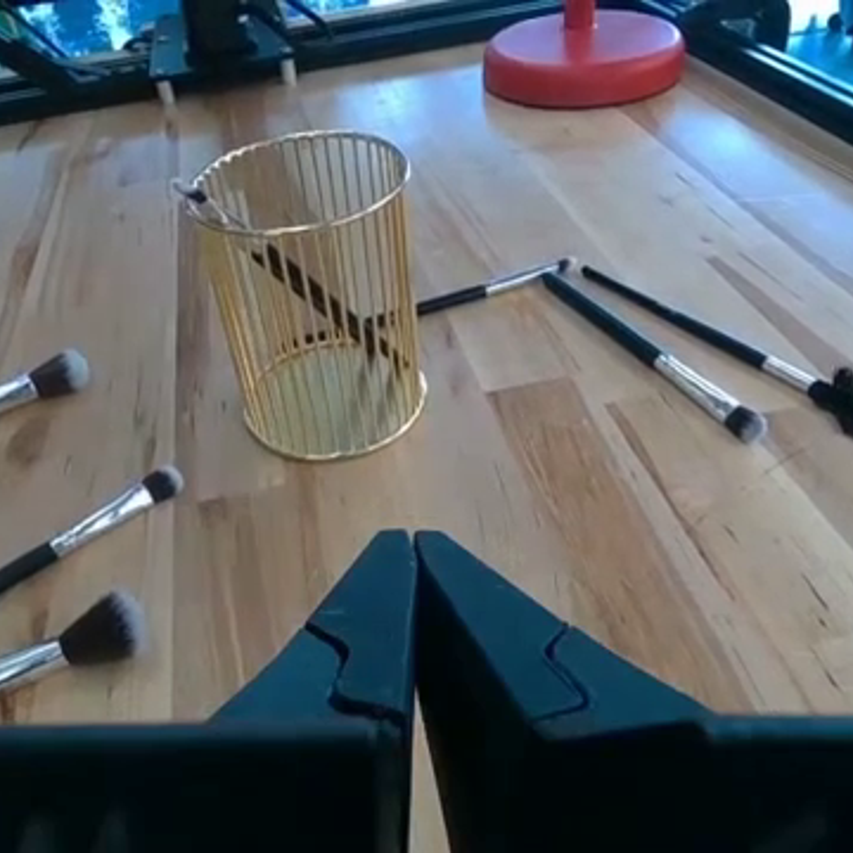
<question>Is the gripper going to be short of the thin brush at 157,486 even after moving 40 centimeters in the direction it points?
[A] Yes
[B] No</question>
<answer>[B] No</answer>
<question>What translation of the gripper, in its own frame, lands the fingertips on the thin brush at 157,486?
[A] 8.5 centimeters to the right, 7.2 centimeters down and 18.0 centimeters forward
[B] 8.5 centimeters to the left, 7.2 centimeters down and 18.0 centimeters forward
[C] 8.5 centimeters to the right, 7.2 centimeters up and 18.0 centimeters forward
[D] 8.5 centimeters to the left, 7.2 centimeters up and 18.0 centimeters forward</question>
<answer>[B] 8.5 centimeters to the left, 7.2 centimeters down and 18.0 centimeters forward</answer>
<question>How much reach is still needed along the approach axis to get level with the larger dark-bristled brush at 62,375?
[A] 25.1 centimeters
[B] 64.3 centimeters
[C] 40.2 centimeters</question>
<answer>[A] 25.1 centimeters</answer>
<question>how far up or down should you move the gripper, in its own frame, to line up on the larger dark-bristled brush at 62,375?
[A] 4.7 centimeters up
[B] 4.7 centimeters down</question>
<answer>[B] 4.7 centimeters down</answer>
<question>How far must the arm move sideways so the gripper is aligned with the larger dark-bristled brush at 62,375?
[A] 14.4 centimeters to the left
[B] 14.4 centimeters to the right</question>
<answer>[A] 14.4 centimeters to the left</answer>
